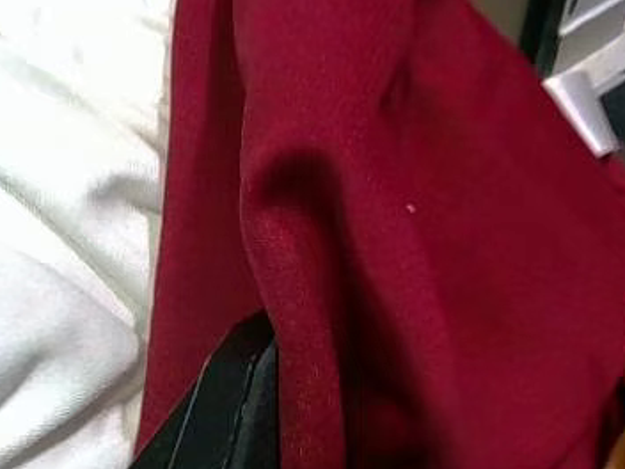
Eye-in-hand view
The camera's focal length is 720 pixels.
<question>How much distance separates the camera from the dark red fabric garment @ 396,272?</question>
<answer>About 9.7cm.</answer>
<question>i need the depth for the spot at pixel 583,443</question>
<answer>About 12.8cm.</answer>
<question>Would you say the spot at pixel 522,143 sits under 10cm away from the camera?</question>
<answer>Nope.</answer>
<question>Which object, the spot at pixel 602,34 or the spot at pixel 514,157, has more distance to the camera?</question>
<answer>The spot at pixel 602,34.</answer>
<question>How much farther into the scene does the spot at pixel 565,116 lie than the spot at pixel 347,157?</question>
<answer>About 7.9cm.</answer>
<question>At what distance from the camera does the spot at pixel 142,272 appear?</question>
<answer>About 12.9cm.</answer>
